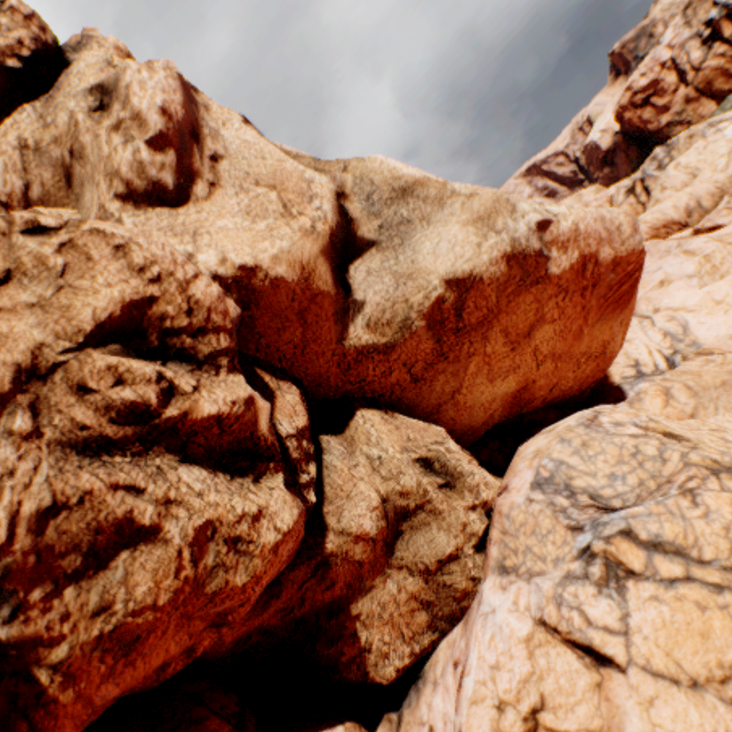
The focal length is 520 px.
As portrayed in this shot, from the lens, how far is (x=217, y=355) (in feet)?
26.4

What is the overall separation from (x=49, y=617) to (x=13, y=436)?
8.17 ft

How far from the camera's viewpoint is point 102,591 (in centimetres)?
686

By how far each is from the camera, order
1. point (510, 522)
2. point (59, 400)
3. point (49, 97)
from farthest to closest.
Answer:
point (49, 97), point (510, 522), point (59, 400)

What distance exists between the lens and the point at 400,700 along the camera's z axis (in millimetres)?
10970

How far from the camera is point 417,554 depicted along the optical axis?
1021cm

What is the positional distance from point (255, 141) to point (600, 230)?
6.84m

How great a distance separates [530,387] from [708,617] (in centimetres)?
587

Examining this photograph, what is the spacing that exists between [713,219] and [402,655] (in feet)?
73.5

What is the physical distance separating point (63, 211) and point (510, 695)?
37.6ft

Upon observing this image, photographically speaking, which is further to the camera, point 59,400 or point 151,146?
point 151,146

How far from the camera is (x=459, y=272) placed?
9.92 meters

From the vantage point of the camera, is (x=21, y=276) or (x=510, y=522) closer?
(x=21, y=276)

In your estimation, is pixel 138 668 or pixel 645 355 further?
pixel 645 355

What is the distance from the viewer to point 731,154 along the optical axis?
80.4 ft

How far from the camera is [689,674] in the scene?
21.8 feet

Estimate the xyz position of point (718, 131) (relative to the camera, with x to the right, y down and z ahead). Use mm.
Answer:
(26000, -16990, 40855)

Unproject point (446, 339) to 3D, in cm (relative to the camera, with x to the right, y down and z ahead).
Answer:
(160, -49, 1050)

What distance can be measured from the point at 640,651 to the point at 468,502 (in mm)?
3897

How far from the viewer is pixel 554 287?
10.3m

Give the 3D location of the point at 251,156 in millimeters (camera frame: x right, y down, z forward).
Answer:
(-2174, -3920, 10349)

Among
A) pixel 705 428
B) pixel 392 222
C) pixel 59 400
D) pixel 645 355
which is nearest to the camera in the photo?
pixel 59 400

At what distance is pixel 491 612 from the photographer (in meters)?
8.31
